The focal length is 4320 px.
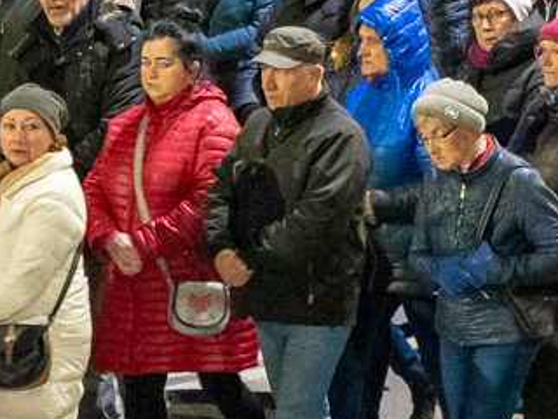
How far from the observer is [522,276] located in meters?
14.7

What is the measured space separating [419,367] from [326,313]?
3.75 metres

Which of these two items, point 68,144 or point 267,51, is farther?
point 68,144

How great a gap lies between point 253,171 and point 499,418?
134 cm

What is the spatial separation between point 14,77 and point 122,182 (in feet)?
5.89

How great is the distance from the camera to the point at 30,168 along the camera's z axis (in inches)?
568

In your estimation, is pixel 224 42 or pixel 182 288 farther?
pixel 224 42

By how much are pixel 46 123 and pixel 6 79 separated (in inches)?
147

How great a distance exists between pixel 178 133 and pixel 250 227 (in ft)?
3.04

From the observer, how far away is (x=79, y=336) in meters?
14.6

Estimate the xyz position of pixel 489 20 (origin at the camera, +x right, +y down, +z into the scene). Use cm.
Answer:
(86, -77, 1761)

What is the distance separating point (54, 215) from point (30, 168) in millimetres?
223

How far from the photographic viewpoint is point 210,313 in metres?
16.1

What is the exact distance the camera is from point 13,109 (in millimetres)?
14465

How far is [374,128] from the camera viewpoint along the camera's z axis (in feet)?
53.9

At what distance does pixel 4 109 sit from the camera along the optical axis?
14.6m

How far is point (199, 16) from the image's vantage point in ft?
61.7

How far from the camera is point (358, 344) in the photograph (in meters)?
16.4

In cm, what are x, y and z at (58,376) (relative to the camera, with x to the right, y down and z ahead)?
(-74, 56, 1445)

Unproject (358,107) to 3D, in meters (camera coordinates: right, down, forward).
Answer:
(0.30, -0.39, 16.57)

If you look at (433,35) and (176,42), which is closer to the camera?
(176,42)
